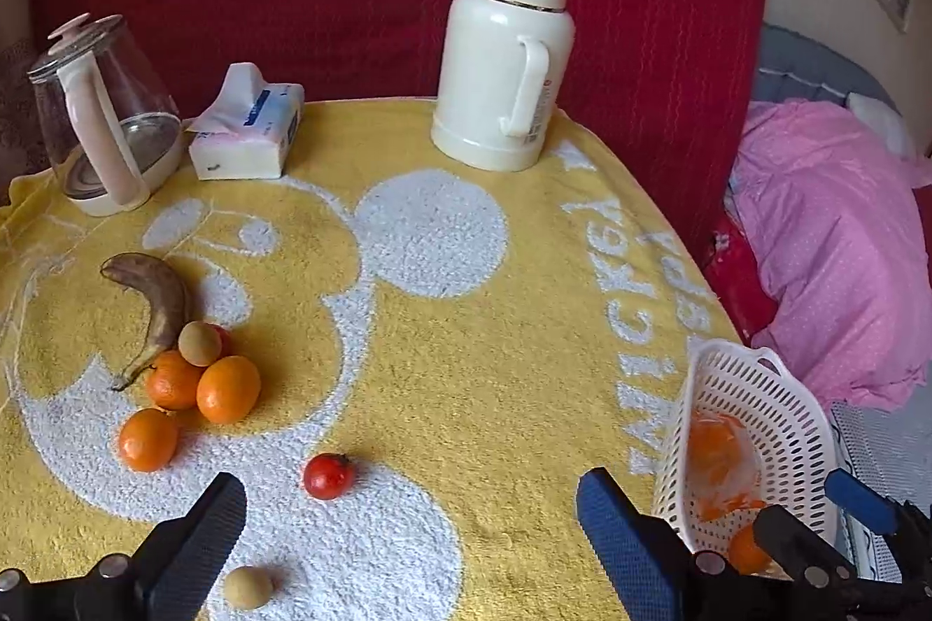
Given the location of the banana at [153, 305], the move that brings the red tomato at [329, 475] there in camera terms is 14.6 cm left, 10.3 cm up and 4.8 cm forward.
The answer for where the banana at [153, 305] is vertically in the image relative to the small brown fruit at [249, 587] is up.
